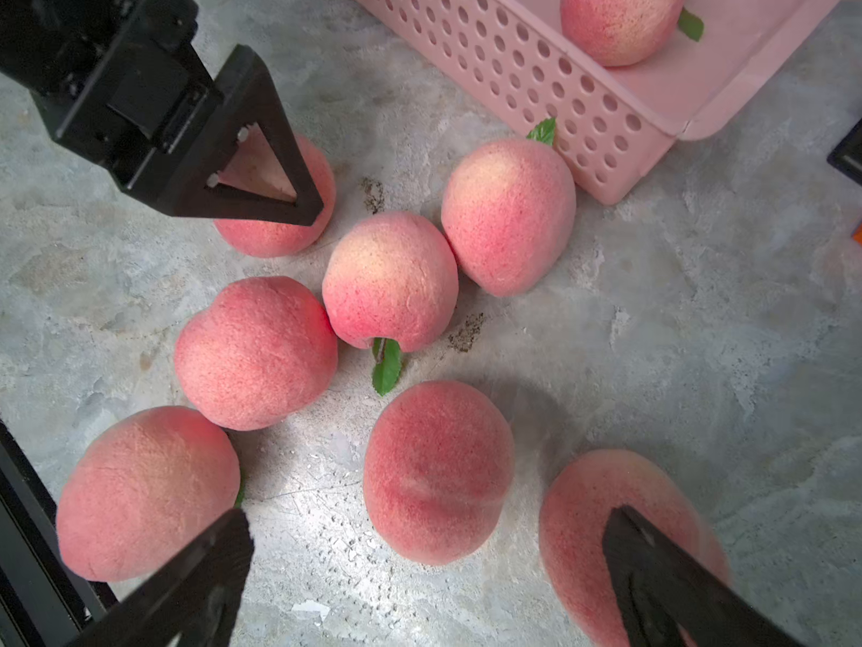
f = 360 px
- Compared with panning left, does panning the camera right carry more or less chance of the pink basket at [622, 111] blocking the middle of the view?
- more
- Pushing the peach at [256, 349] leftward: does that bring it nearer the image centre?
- no
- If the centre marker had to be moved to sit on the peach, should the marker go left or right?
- left
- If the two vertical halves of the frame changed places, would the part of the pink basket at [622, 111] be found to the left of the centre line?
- yes
